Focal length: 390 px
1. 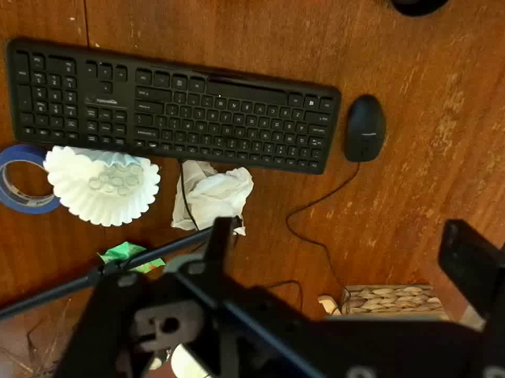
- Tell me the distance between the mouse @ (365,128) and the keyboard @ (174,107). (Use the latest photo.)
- 0.285 meters
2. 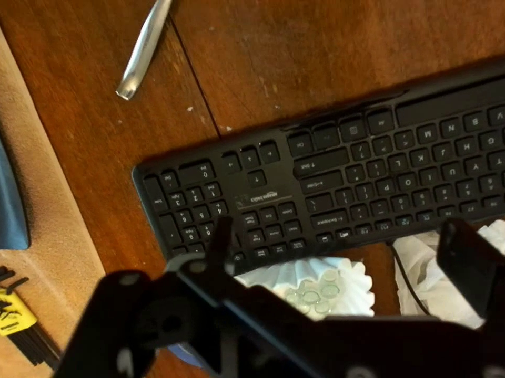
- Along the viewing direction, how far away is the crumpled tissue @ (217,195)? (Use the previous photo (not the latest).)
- 0.626 meters
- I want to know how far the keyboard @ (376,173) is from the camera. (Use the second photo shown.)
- 0.345 meters
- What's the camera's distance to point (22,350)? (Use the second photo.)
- 0.497 meters
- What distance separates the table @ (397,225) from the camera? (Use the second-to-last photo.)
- 0.723 meters
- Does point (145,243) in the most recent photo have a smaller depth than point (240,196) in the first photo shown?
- yes
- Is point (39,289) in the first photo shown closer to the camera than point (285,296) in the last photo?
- no
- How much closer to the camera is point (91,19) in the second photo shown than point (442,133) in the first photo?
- 0.284 meters
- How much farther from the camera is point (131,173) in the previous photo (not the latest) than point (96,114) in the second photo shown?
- 0.191 meters
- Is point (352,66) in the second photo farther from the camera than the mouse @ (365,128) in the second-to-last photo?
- no
